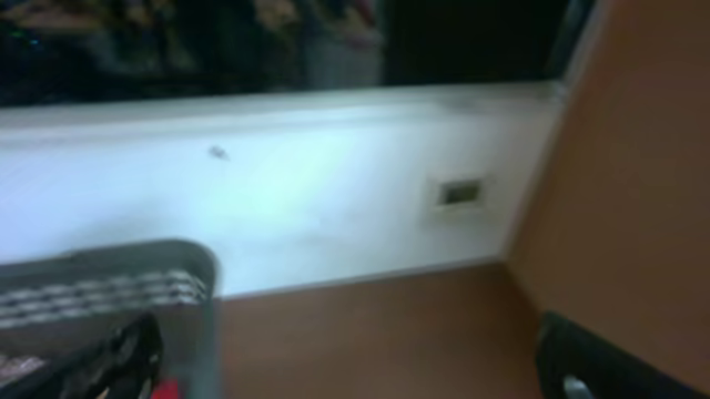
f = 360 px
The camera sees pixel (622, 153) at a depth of 0.527 meters.
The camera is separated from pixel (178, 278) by 0.472 meters.
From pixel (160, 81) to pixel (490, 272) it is 0.729 meters.
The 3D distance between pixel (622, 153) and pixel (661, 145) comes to 0.055 meters.
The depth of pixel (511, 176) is 0.676 meters.
